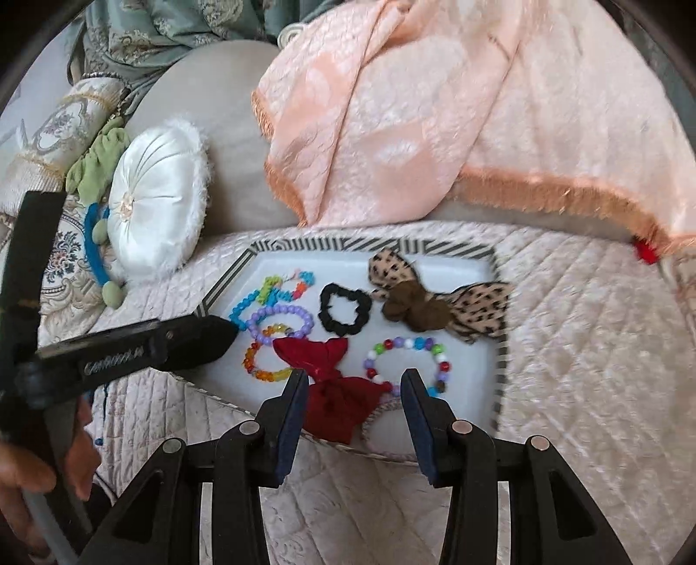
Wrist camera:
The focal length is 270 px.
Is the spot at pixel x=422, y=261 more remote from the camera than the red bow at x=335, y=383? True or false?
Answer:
true
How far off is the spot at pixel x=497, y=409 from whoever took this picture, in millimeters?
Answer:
150
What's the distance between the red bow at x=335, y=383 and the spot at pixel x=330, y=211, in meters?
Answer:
0.316
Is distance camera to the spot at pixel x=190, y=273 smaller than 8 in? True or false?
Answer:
false
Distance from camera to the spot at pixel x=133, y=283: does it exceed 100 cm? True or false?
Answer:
false
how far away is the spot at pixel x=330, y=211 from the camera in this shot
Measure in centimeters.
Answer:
43.1
